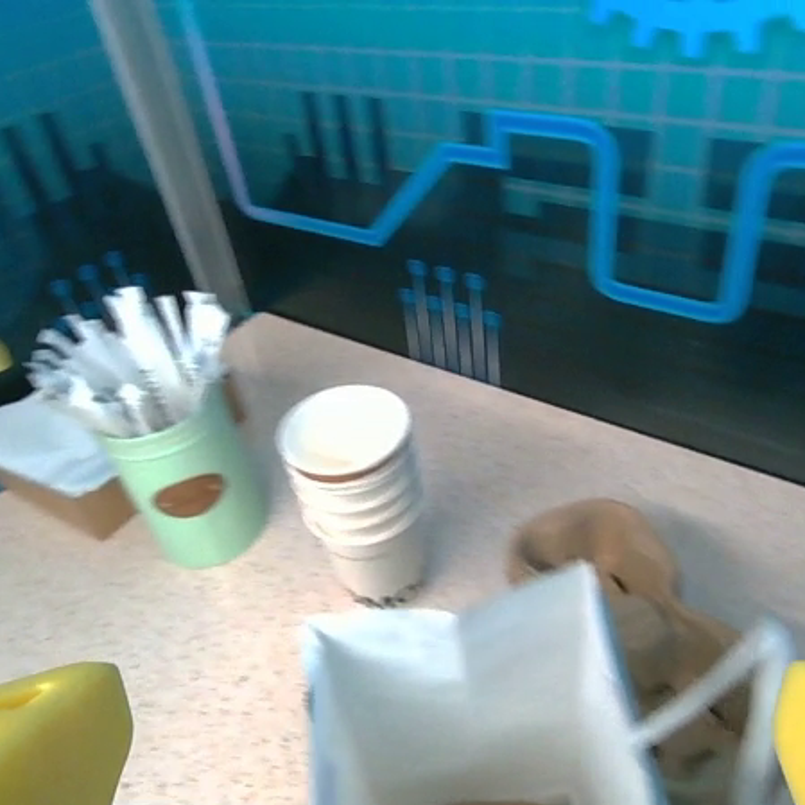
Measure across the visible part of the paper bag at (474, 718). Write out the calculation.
Actual span ≈ 10.6 cm
Edge pixels: (312, 726), (633, 712)
Span in the image = sqrt((633 - 312)^2 + (726 - 712)^2) = 321 px
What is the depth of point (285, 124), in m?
0.743
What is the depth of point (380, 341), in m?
0.860
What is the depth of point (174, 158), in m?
0.850
